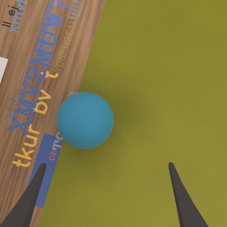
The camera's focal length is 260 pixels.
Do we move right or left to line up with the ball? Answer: left
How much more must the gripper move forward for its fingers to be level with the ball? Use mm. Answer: 76 millimetres
